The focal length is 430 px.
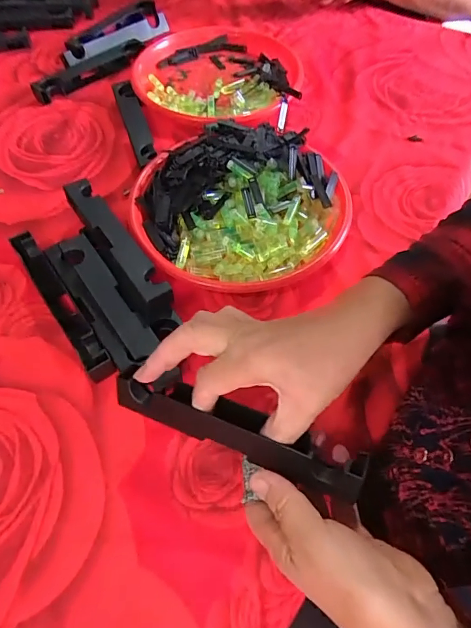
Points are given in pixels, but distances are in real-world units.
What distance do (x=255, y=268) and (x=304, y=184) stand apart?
125 mm

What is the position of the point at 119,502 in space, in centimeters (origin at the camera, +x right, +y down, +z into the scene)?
(-9.8, 15.9, 37.0)

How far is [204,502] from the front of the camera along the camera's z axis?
36.5cm

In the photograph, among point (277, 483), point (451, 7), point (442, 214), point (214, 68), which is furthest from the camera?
point (451, 7)

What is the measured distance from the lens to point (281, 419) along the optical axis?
0.973 feet

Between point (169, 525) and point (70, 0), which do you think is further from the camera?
point (70, 0)

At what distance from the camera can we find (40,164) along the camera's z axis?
585 mm

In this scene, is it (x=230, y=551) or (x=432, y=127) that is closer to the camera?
(x=230, y=551)

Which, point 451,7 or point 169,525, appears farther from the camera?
point 451,7

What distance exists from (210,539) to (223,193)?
36.4cm

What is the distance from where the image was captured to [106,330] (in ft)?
1.383

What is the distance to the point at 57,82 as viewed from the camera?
0.645 m

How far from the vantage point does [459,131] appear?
0.623 metres

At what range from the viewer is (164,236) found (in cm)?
49.2

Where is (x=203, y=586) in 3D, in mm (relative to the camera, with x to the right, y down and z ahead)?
(-25, 210, 338)

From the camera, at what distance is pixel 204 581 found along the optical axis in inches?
13.36

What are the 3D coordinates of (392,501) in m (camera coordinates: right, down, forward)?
(0.138, 0.165, 0.385)

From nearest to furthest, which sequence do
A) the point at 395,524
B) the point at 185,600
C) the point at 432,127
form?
1. the point at 185,600
2. the point at 395,524
3. the point at 432,127

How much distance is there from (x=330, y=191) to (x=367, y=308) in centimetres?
25.4

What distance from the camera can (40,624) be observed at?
327mm

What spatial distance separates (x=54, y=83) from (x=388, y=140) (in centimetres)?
49.8

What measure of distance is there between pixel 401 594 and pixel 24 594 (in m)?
0.276

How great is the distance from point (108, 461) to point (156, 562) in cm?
9.3
